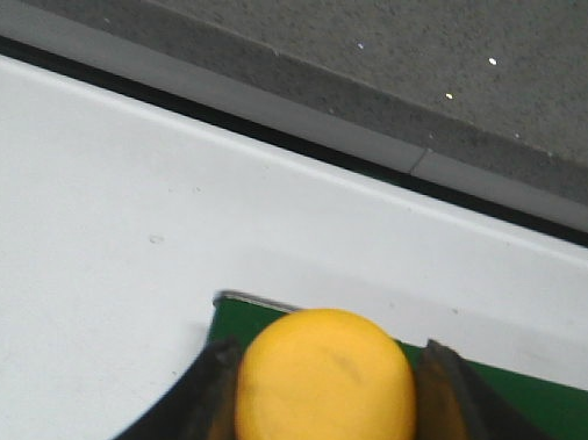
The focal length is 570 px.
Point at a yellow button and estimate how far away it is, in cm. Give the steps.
Pixel: (324, 397)
Opposite edges: (237, 400), (414, 417)
Apparent size = √((414 - 237)² + (417 - 400)²) = 178 px
Physical size ≈ 3.6 cm
Depth = focal length × physical size / apparent size = 570 × 3.6 / 178 = 11.5 cm
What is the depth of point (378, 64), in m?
0.411
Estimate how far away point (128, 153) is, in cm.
42.0
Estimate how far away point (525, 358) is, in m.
0.448
